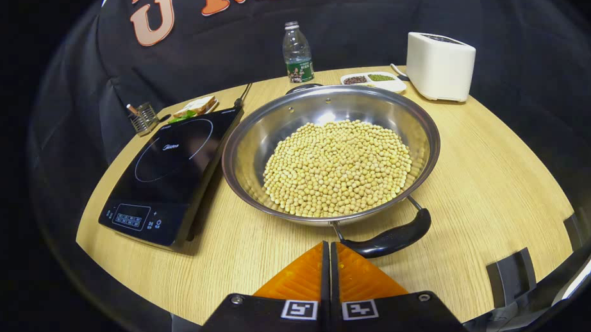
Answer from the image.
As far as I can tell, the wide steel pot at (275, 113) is 0.298 meters from the camera.
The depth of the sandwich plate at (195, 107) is 0.477 meters.
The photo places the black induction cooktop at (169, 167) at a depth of 0.278 meters.
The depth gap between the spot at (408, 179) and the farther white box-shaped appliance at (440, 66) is 0.081 meters.
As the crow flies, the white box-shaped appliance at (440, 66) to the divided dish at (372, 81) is 0.197 meters.
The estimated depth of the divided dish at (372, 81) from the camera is 0.459 meters.
